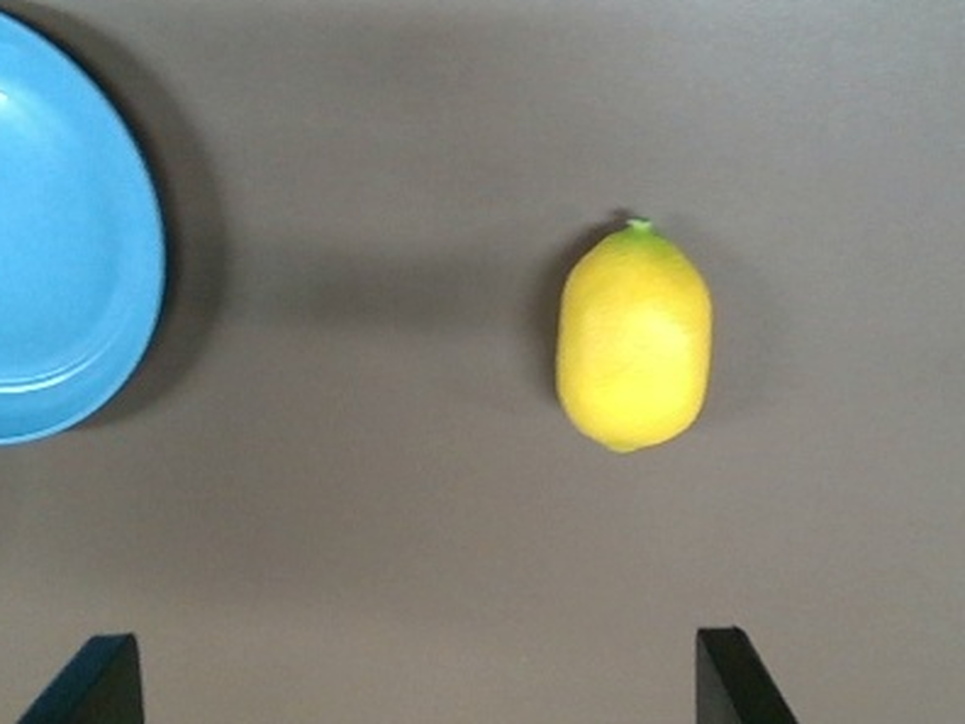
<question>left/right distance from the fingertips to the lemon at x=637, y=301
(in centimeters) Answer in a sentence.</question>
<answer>The arm's lateral step to align the jaws with the lemon at x=637, y=301 is 6.8 centimetres right.</answer>
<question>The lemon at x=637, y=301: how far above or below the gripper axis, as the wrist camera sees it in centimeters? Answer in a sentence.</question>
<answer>The up/down move of the end effector in its own frame that lines it up with the lemon at x=637, y=301 is 3.8 centimetres up.</answer>
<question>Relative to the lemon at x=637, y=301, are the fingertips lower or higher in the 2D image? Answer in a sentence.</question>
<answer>The fingertips are lower in the 2D image.</answer>
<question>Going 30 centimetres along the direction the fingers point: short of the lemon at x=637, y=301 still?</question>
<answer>no</answer>
